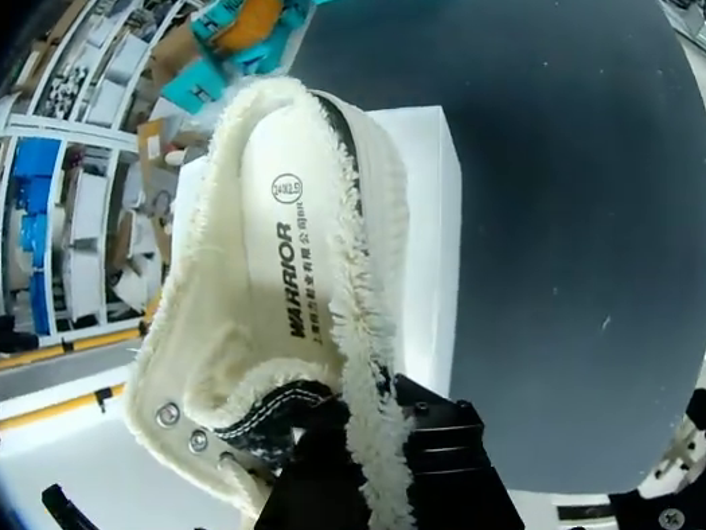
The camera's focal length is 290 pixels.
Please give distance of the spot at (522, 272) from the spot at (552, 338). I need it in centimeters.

8.1 cm

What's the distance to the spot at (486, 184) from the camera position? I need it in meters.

0.274 m

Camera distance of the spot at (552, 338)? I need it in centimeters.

24.2 cm

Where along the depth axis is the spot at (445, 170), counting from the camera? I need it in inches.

6.8 in

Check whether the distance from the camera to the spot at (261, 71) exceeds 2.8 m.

No

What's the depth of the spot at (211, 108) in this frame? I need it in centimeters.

134.9 cm

